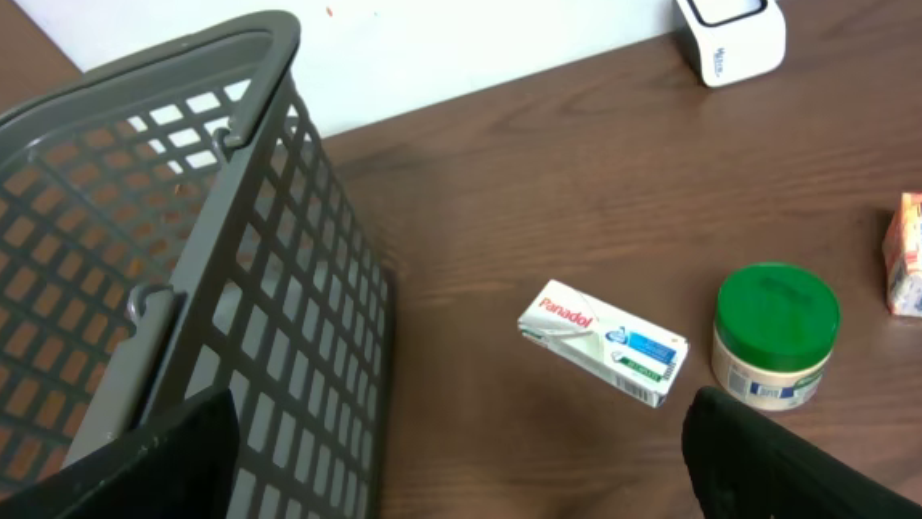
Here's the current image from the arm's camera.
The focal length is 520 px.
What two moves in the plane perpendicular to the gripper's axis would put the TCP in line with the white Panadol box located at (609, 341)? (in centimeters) Right: 11.0cm / down: 17.3cm
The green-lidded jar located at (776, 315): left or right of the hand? Right
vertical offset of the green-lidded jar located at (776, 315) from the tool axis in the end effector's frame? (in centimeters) Down: 10.9cm
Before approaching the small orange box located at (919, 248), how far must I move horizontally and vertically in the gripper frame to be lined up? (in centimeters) Right: 30.3cm / down: 8.9cm
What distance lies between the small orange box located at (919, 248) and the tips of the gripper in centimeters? 39.1cm
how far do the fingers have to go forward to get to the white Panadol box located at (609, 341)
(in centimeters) 24.1cm
